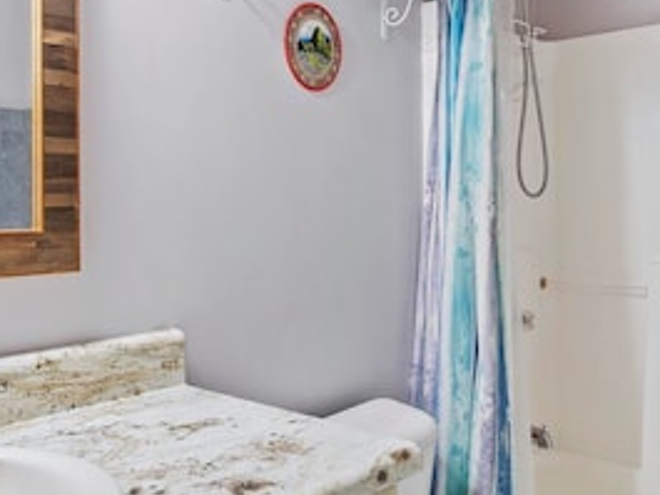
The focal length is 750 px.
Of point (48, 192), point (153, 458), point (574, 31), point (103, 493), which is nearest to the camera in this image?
point (103, 493)

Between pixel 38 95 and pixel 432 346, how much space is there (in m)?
1.19

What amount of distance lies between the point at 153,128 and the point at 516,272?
1.24 metres

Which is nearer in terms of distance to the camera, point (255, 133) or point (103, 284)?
point (103, 284)

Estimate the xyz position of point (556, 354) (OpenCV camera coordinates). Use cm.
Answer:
(73, 35, 254)

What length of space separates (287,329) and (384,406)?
0.32 m

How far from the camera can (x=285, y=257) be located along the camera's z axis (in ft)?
5.47

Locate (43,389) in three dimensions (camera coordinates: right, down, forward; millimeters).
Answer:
(-460, 225, 1164)

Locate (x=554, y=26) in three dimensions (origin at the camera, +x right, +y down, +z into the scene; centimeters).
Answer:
(76, -77, 263)

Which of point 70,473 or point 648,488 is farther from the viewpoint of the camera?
point 648,488

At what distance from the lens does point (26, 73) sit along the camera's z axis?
1.18 m

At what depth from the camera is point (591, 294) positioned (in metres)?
2.48

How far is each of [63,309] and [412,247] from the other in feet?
3.48

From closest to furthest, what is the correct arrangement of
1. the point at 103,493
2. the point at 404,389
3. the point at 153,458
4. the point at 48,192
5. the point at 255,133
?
the point at 103,493
the point at 153,458
the point at 48,192
the point at 255,133
the point at 404,389

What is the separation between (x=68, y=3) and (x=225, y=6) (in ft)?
1.24

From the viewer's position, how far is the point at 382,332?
6.46 feet

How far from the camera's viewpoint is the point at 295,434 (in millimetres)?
1134

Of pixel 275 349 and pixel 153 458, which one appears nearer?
pixel 153 458

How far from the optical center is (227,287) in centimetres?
154

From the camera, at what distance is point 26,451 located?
0.99 meters

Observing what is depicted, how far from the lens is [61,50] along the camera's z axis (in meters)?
1.22

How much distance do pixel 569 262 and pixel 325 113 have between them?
1.14 meters

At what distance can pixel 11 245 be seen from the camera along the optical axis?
117 centimetres
